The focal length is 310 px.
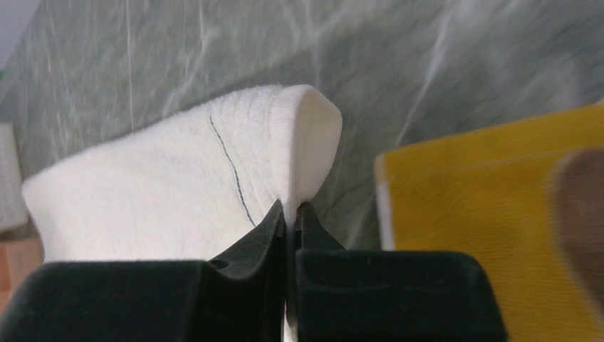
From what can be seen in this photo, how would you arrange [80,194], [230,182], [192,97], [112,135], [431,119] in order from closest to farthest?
[431,119], [230,182], [192,97], [112,135], [80,194]

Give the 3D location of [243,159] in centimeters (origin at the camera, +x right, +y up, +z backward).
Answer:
(-4.4, 0.7, -21.3)

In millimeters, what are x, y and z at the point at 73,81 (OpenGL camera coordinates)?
(-301, 113, -392)

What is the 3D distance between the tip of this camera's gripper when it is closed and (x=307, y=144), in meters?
0.031

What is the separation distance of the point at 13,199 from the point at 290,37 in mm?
663

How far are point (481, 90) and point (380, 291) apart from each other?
124 millimetres

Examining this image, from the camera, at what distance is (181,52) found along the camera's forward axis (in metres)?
0.248

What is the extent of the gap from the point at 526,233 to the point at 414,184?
45mm

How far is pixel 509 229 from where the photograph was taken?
0.115 metres

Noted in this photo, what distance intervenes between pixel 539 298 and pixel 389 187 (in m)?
0.068

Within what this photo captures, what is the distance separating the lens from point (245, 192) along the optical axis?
0.217 metres

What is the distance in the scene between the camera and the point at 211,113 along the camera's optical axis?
8.84 inches

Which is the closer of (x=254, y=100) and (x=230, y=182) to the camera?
(x=254, y=100)

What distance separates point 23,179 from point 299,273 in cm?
75.8

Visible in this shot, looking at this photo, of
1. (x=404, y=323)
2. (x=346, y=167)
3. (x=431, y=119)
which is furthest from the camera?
(x=346, y=167)

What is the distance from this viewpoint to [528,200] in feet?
0.369

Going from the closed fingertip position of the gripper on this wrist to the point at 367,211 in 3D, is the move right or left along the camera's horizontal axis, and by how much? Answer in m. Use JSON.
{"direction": "right", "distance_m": 0.038}

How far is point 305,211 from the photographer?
12.1 centimetres

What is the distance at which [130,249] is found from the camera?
330 millimetres

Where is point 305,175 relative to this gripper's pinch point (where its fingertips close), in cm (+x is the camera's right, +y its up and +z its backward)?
(0.5, 1.6, 0.0)

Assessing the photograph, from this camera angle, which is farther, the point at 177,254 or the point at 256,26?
the point at 177,254

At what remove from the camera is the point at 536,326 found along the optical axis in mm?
103

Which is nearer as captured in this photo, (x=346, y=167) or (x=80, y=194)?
(x=346, y=167)

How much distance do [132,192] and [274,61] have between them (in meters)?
0.219

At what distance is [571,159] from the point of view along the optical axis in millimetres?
105

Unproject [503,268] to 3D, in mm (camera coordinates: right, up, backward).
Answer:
(72, -36, -113)

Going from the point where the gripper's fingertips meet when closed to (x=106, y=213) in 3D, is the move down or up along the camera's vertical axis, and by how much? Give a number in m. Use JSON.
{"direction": "down", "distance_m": 0.033}
